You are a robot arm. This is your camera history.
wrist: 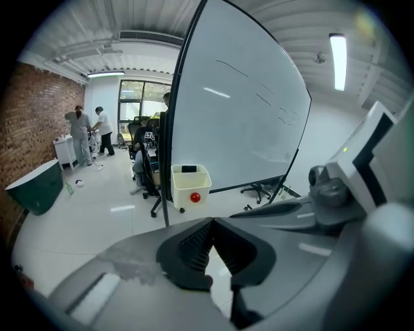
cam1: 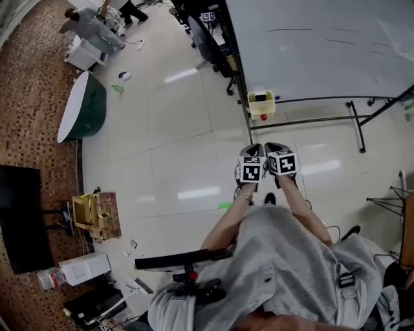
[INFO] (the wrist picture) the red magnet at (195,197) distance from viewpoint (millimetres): 334
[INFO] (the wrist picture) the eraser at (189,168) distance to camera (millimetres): 365
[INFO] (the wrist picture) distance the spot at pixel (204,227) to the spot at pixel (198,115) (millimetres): 311
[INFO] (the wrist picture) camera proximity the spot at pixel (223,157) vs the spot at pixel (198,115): spot at pixel (198,115)
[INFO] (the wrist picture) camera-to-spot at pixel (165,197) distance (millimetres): 384
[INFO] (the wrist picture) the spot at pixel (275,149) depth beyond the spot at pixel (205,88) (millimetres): 324
